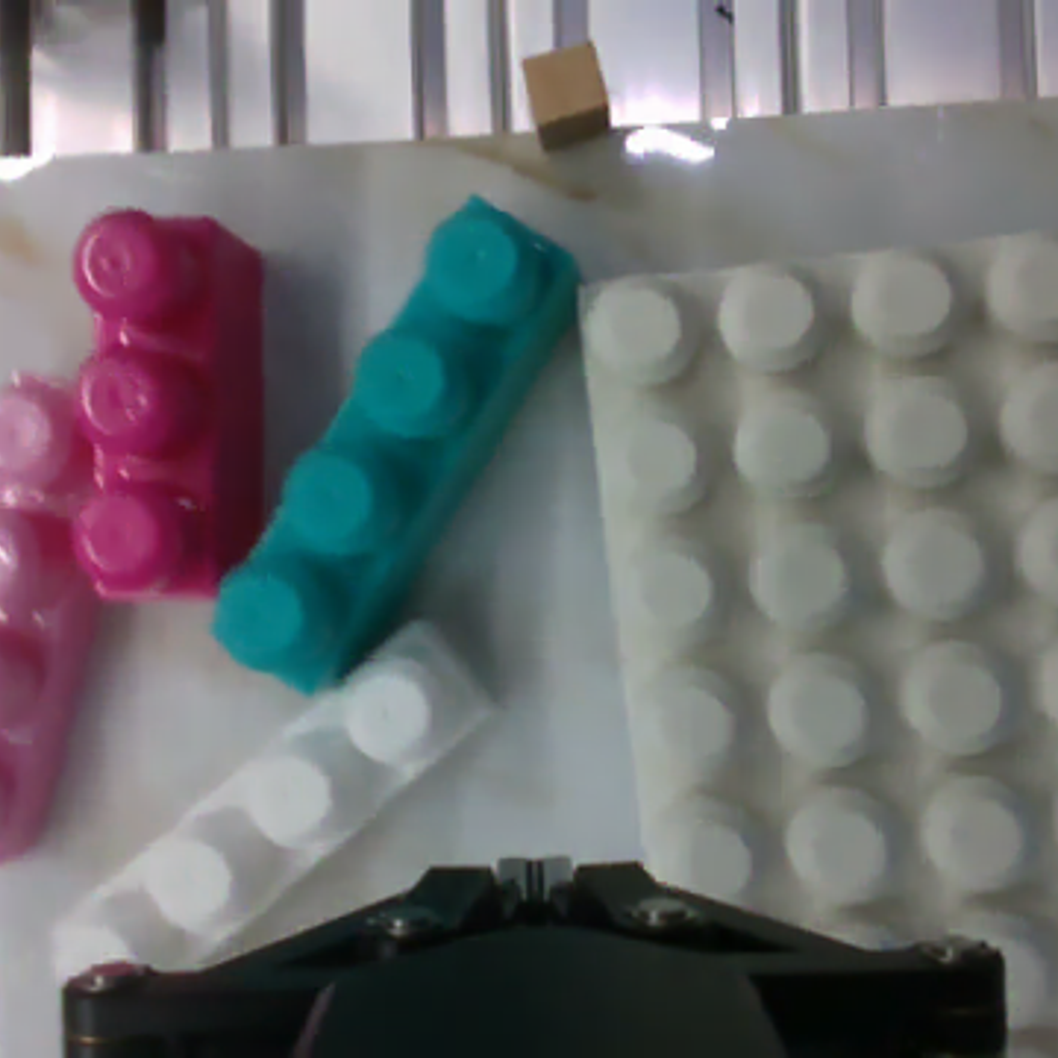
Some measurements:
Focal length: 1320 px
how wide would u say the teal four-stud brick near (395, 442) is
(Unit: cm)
4.0 centimeters

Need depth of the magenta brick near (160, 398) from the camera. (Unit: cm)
31.5 centimeters

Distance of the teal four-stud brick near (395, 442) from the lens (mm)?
319 millimeters

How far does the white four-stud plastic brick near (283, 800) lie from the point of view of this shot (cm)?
32.9 centimeters

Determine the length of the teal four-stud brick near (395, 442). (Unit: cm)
12.0 centimeters

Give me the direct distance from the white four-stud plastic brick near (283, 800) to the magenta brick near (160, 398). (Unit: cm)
10.3 centimeters

